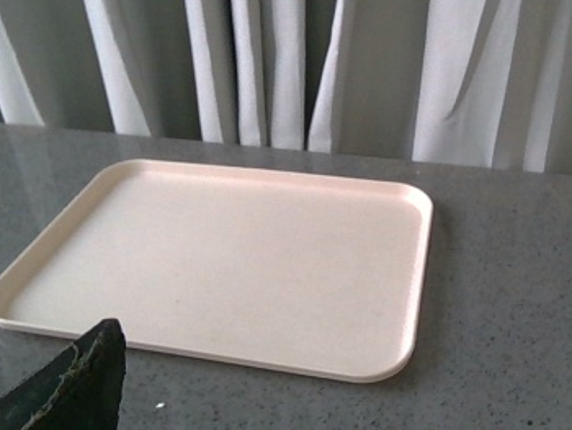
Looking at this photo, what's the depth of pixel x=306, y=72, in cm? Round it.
It's 61 cm away.

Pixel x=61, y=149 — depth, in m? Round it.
It's about 0.69 m away.

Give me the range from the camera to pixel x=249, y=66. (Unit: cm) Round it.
Estimated at 61 cm.

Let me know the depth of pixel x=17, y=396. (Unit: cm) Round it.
Looks like 8 cm.

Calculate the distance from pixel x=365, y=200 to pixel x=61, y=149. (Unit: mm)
Close to 330 mm.

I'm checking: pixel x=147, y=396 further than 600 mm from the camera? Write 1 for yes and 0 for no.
0

